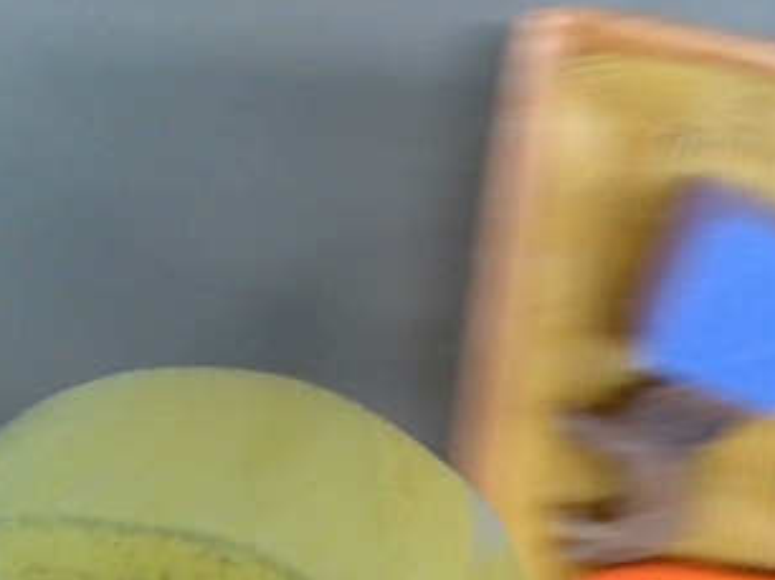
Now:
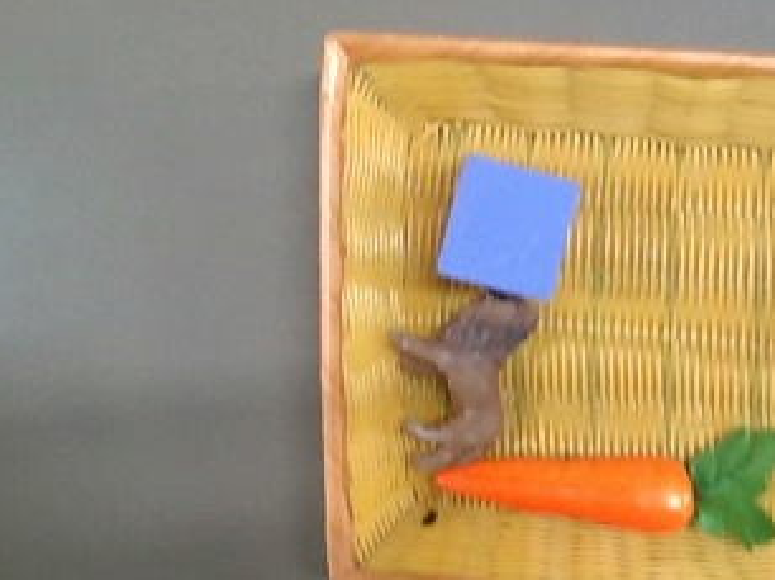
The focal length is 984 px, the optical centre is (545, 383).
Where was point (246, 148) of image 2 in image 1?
[391, 115]
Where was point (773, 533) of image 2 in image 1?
out of view
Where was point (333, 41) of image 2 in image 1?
[552, 18]
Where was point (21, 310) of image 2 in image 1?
[78, 289]
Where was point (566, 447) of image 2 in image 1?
[752, 554]
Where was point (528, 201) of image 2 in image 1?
out of view
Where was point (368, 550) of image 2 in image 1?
out of view
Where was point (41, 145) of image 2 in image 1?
[113, 75]
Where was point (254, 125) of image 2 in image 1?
[404, 84]
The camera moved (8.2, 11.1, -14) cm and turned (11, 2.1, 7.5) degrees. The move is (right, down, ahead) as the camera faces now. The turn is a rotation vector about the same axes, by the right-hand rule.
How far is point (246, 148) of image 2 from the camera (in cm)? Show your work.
Same point in image 1: (391, 115)
Lens distortion: small
Corrected for the turn = (391, 115) rotated by (-11, -2.1, -7.5) degrees = (338, 332)
Shift in y = 332 − 148 = 184 px
Pixels from centre = 332 − 383 = -51 px
Depth = (focal length × move down − pixels from centre × move ahead) ÷ shift = (984 × 11.1 − (-51) × (-14)) ÷ 184 = (10922.4 − 714) ÷ 184 = 10208.4 ÷ 184 = 55.5 cm
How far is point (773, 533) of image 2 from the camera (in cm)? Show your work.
Same point in image 1: out of view, so can't triangulate
Depth by eye ≈ 55.7 cm
